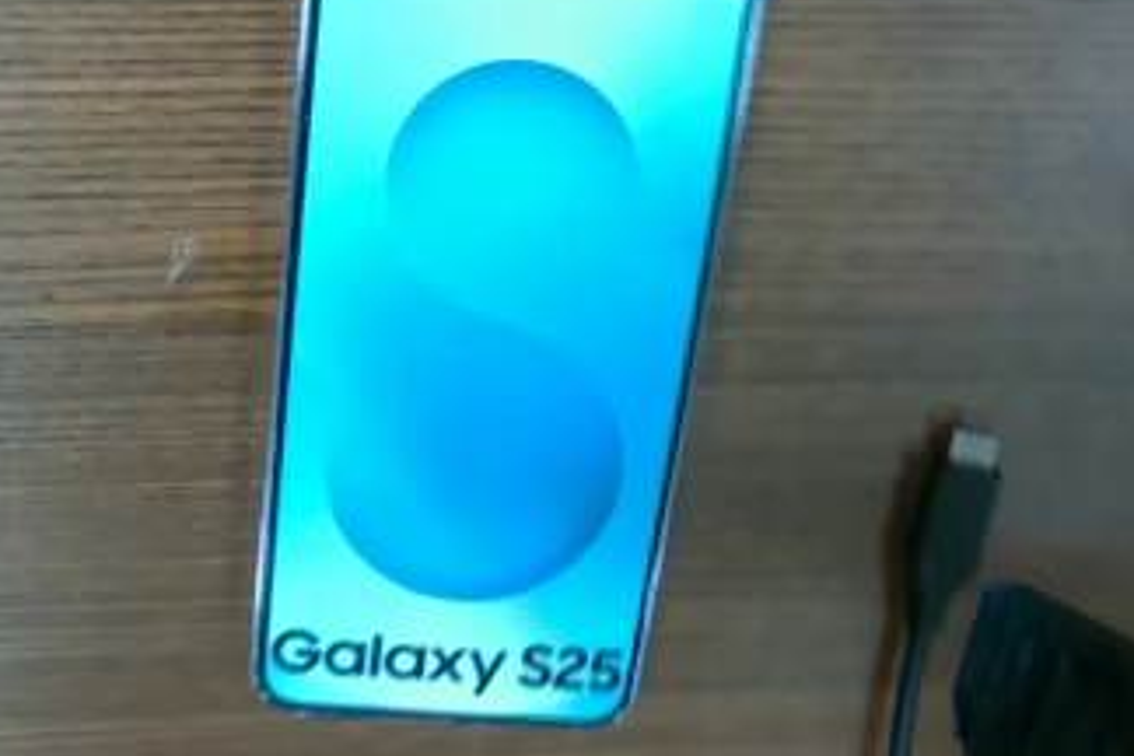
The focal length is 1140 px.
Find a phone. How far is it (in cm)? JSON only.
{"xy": [530, 29], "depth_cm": 18.2}
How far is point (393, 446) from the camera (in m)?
0.20
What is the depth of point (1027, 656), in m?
0.09
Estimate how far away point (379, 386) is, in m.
0.19
